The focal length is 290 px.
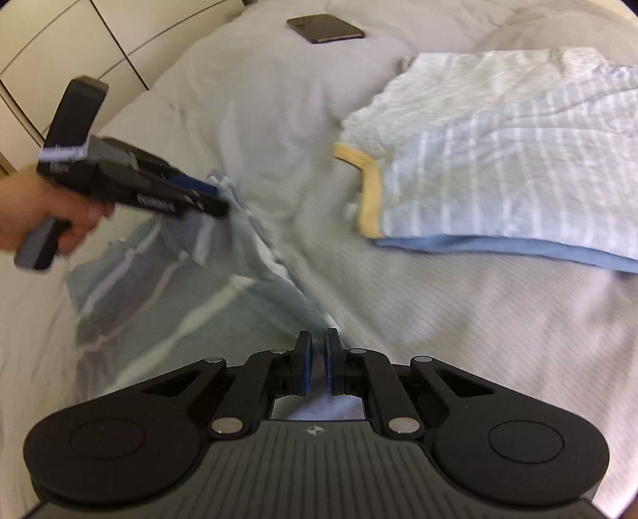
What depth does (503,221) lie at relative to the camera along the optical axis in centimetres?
14.1

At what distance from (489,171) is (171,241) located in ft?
0.832

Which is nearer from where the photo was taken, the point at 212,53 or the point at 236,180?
the point at 236,180

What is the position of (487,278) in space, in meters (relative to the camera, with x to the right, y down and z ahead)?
(0.098, 0.007, 0.148)

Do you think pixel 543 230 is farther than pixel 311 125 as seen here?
No

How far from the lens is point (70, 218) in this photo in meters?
0.163

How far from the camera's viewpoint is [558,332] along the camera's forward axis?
0.117 m

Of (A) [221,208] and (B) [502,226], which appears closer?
(B) [502,226]

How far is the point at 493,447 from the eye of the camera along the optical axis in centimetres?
4.3

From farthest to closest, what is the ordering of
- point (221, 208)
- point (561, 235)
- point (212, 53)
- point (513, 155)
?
point (212, 53), point (221, 208), point (513, 155), point (561, 235)

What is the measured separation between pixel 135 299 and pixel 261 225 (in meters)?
0.131

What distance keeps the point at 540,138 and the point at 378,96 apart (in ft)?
0.476

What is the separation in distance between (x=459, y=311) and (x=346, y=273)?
0.232 feet

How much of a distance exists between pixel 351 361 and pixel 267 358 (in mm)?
29

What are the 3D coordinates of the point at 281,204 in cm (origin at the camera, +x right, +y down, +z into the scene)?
(-2.5, -4.8, 23.0)

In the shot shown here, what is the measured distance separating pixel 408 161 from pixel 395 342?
121 mm

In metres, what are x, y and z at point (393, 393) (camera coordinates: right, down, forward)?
(0.020, 0.032, 0.068)

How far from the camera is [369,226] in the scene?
7.03 inches

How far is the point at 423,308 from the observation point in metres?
0.156

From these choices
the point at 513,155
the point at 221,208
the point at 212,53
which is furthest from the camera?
the point at 212,53

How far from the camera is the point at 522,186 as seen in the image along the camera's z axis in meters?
0.141

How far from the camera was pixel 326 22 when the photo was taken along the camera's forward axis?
0.318 m

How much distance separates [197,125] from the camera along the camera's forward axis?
0.310 m
